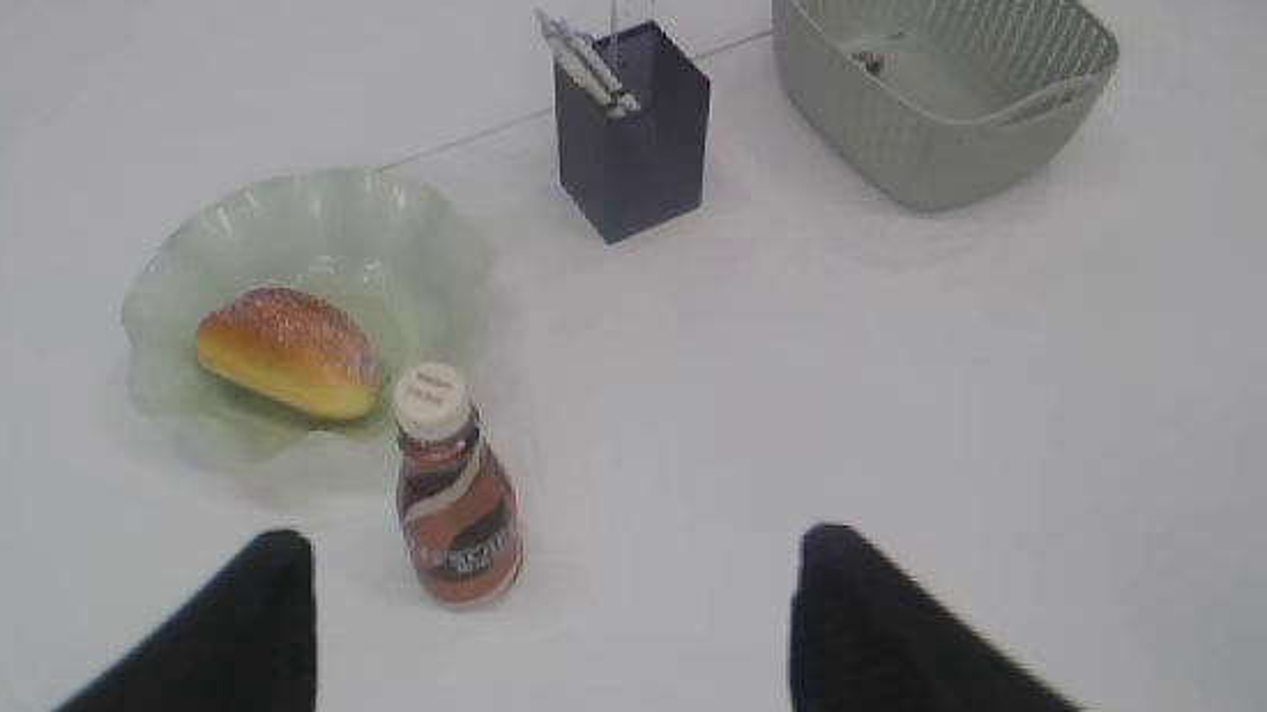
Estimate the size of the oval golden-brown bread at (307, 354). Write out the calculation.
Real size ≈ 10.3 cm
Opposite edges: (214, 314), (379, 385)
Size in pixels = √((379 - 214)² + (385 - 314)²) = 180 px
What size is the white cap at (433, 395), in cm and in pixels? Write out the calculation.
Real size ≈ 3.4 cm
Opposite edges: (433, 362), (433, 441)
Size in pixels = 441 - 362 = 79 px
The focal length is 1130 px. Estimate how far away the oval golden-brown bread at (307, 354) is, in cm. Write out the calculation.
Distance = focal length · real size / size in pixels = 1130 · 10.3 / 180 = 64.7 cm
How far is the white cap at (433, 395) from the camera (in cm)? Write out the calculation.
Distance = focal length · real size / size in pixels = 1130 · 3.4 / 79 = 48.6 cm
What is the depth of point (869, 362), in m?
0.669
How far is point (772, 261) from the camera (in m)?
0.723
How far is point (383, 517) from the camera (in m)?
0.626
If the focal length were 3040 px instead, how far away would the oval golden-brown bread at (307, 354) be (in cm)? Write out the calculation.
Distance = focal length · real size / size in pixels = 3040 · 10.3 / 180 = 174.0 cm
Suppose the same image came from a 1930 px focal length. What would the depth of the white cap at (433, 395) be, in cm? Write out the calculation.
Distance = focal length · real size / size in pixels = 1930 · 3.4 / 79 = 83.1 cm
